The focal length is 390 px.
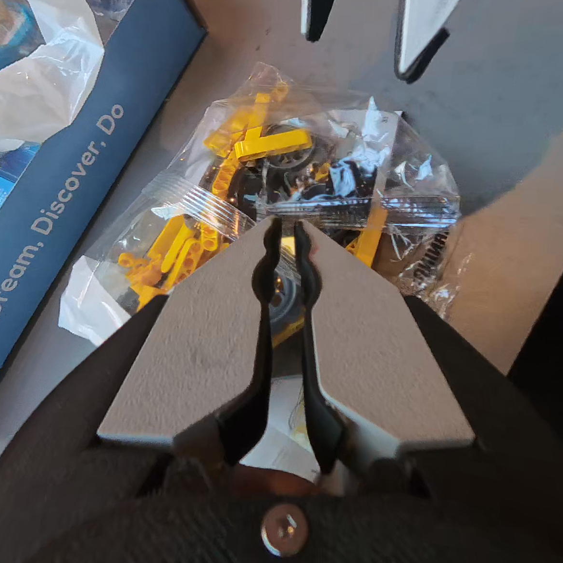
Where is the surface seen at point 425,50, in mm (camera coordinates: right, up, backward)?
(40, 63, -101)

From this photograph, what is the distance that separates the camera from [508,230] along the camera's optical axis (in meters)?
0.173

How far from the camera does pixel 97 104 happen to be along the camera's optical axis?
0.737ft

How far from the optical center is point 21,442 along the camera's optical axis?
0.218ft

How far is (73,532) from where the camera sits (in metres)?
0.053

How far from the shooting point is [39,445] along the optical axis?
66 mm

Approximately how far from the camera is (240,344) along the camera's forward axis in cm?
8.3

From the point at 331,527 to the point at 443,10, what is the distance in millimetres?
114

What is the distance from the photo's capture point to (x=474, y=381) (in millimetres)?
75

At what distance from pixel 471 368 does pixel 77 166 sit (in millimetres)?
241

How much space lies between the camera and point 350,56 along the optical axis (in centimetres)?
22.1

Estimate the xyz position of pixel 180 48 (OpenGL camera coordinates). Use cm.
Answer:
(-6.7, 15.8, -25.3)

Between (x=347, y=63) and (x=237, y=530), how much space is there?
238 mm

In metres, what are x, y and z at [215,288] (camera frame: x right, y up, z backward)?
(-0.016, -0.001, -0.098)

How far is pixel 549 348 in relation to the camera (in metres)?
0.263
